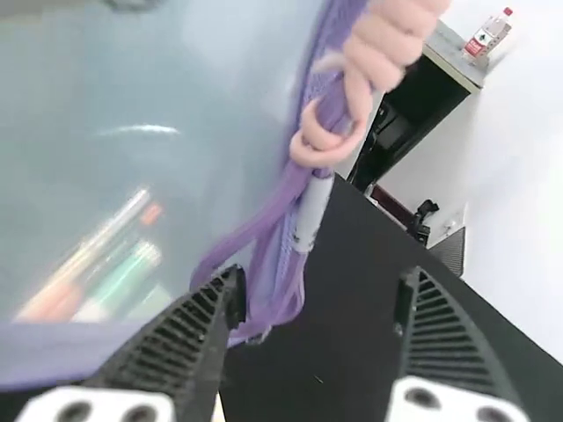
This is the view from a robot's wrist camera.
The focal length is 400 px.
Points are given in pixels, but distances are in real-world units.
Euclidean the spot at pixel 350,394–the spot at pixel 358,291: 106 mm.
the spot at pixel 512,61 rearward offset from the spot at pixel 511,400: 1381 mm.
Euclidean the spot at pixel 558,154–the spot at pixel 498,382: 1446 mm.
